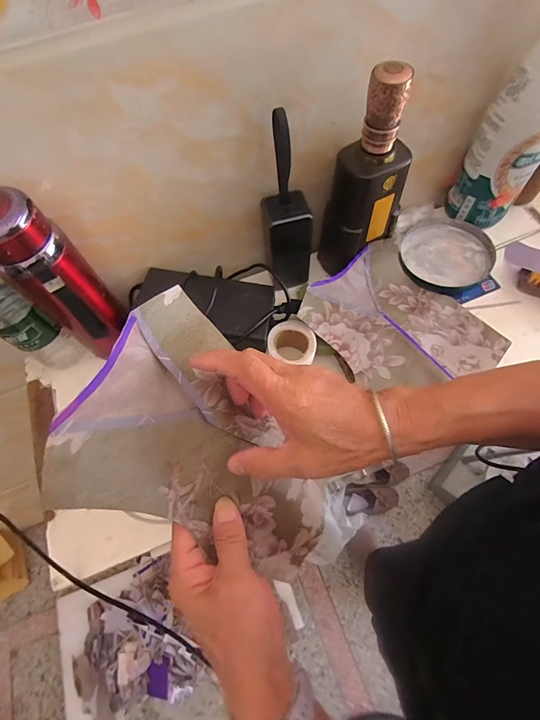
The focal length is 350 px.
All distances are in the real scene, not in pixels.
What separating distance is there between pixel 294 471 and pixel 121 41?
0.352 m

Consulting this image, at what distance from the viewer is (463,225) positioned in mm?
526

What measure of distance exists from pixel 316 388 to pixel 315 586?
1.061 m

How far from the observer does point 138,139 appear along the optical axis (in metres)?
0.327

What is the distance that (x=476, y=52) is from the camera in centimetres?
37.8

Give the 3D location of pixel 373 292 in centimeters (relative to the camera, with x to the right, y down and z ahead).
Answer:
(14.1, -9.3, 47.6)

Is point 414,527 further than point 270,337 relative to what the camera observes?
Yes

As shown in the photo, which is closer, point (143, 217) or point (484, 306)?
point (143, 217)

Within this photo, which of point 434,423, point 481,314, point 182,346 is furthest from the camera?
point 481,314

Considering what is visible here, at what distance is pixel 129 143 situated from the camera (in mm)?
327

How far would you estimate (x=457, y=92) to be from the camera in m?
0.406

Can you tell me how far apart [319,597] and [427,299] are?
993mm

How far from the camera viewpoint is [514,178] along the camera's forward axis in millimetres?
451

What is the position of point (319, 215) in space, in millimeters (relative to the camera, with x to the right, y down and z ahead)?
(68, -200, 482)

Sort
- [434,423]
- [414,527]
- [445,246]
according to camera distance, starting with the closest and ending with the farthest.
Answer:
[434,423]
[445,246]
[414,527]

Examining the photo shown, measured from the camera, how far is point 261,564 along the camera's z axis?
29.6 centimetres

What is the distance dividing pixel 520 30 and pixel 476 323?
0.317m

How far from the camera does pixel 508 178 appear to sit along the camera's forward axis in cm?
45.2

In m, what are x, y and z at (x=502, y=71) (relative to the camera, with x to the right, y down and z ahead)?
(0.264, -0.327, 0.396)

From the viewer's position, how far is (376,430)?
0.828ft

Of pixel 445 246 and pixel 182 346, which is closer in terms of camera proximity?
pixel 182 346

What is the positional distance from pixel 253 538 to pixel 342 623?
0.990 metres

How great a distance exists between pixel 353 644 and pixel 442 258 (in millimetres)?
1085
